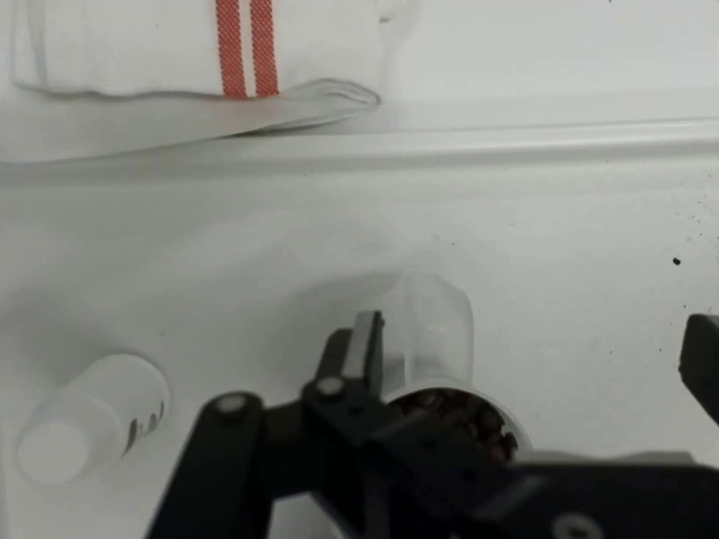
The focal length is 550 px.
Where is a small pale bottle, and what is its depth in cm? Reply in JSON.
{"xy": [96, 419], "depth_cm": 22.0}
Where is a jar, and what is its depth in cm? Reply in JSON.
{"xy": [472, 419], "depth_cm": 22.7}
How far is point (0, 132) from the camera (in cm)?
24.6
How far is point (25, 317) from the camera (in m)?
0.273
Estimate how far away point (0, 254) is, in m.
0.272
